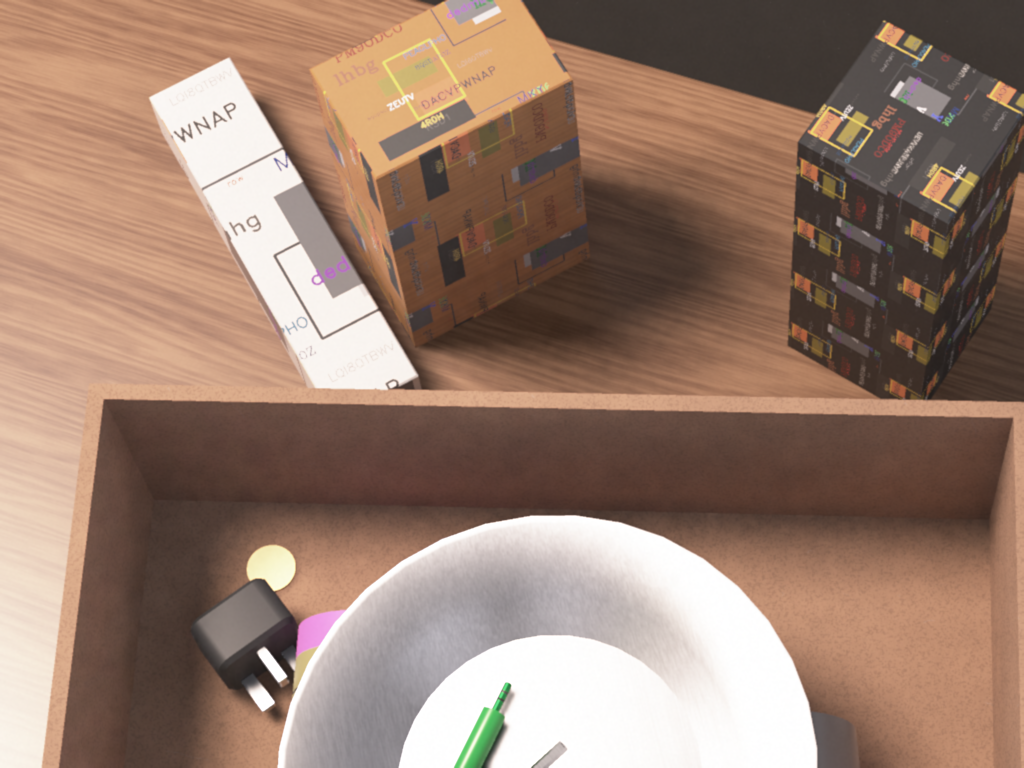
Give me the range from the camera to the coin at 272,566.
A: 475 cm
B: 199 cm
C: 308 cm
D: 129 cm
D
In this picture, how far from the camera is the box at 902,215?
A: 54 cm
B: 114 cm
B
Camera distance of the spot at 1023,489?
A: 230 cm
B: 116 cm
B
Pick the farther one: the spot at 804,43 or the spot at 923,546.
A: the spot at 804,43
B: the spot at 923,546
A
